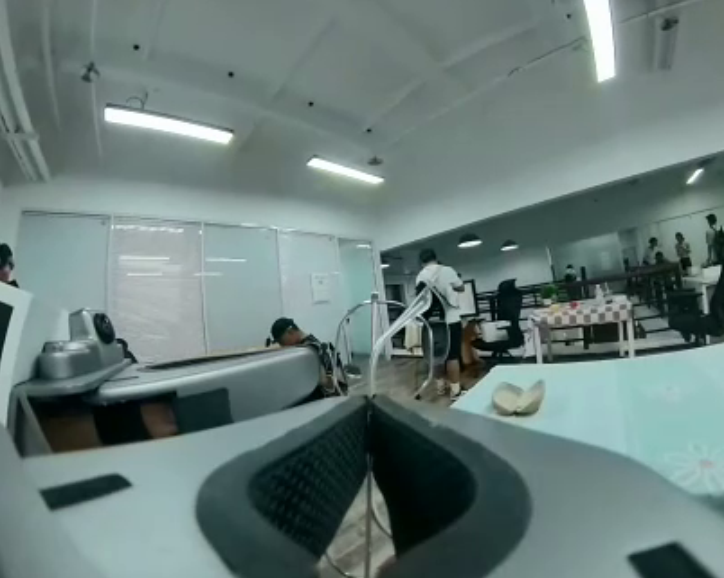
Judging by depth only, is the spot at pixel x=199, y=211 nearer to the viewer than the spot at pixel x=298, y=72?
no
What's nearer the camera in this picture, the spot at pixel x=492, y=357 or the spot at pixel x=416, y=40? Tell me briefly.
the spot at pixel x=416, y=40
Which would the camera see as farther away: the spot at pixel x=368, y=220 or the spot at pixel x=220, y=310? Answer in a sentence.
It's the spot at pixel x=368, y=220.
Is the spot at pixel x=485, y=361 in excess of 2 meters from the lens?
yes
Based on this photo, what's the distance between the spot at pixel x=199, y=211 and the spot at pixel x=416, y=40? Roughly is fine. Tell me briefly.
Somewhere around 3.2 meters.
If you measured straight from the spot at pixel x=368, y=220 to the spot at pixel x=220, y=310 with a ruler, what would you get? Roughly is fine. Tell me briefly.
Best guess: 3.0 meters.
